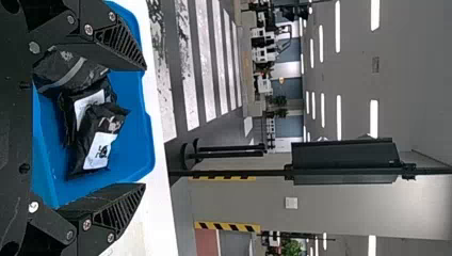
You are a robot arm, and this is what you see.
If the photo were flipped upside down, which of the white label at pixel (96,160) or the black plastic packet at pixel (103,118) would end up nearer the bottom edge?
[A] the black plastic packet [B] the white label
A
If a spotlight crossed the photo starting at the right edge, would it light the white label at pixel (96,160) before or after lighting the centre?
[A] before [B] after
B
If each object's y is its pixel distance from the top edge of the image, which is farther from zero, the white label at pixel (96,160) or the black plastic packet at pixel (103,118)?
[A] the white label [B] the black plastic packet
A
